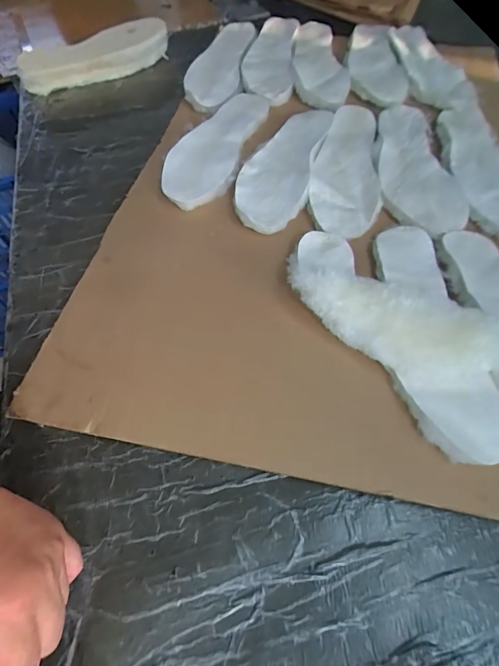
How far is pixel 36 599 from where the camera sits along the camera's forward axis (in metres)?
0.202

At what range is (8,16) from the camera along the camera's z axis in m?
0.860

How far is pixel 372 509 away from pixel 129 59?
2.483ft

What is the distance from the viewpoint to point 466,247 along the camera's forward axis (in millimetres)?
409

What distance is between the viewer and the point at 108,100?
0.618 metres

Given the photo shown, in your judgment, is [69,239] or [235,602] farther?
[69,239]

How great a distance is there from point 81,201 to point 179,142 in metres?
0.155

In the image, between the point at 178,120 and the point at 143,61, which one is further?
the point at 143,61

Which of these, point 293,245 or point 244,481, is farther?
point 293,245

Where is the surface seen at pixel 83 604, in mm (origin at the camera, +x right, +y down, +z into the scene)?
(-119, 194, 268)

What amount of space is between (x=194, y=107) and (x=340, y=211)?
31.0 cm

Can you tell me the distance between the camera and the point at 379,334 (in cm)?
33.1

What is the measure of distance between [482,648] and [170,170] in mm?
544

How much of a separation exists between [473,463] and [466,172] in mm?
371

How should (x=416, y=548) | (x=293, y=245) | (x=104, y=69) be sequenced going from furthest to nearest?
(x=104, y=69), (x=293, y=245), (x=416, y=548)

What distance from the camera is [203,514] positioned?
299 mm

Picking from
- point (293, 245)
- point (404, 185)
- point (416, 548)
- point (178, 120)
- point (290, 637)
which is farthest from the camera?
point (178, 120)

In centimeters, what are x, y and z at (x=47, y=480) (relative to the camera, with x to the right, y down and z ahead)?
(-16.8, 12.2, 31.1)

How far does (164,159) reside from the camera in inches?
19.29

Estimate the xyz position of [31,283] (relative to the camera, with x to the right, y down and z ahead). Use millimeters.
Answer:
(-244, -55, 417)

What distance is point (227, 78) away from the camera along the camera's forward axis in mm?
606

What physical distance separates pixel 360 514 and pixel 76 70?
763mm

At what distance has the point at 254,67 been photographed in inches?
25.05
